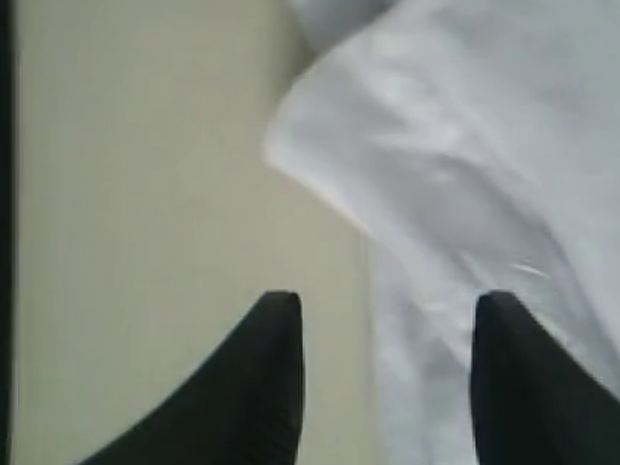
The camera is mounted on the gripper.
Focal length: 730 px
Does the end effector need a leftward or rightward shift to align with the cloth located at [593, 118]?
right
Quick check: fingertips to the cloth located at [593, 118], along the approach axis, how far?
approx. 11.9 centimeters
